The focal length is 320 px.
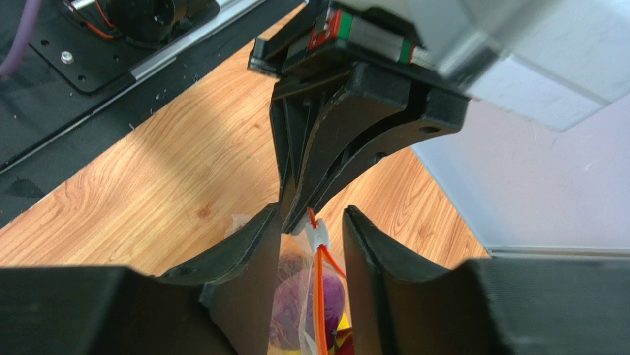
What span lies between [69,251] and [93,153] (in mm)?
96

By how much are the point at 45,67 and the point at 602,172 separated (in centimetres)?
74.7

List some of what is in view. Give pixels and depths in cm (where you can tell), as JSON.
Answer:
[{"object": "slider", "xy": [318, 236], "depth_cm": 16.5}, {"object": "zipper", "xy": [319, 303]}]

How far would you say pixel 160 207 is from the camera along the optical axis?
0.338 metres

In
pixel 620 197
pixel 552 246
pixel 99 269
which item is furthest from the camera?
pixel 552 246

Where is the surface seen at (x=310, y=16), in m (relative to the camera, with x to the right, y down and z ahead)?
(0.000, -0.058, 0.114)

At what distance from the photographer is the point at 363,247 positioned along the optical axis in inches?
3.74

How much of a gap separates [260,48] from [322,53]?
73 mm

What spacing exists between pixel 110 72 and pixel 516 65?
373 millimetres

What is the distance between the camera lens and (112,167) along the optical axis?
0.319 metres

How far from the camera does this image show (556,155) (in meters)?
0.516

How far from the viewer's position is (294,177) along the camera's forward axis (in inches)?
6.77

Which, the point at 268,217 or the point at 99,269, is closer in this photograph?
the point at 99,269

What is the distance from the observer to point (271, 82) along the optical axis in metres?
0.445

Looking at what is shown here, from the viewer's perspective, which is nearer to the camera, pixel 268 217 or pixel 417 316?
pixel 417 316

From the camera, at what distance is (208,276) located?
71mm

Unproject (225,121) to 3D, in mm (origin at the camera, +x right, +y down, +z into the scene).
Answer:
(-107, -69, 396)

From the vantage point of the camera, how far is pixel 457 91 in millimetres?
112
